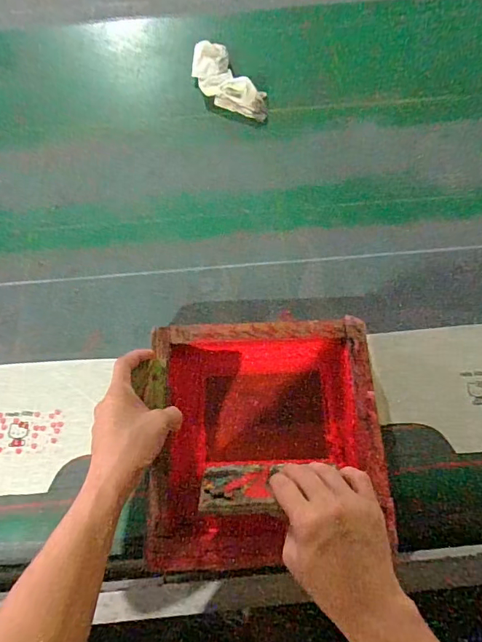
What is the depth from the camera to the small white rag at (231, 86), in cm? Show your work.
Edges: (195, 45), (264, 122)
Actual span across the line of sight ≈ 16.5 cm
Span in the image = √((264 − 195)² + (122 − 45)²) = 103 px
Focal length ≈ 450 px
Depth = focal length × actual span ÷ span in the image = 450 × 16.5 ÷ 103 = 72.1 cm
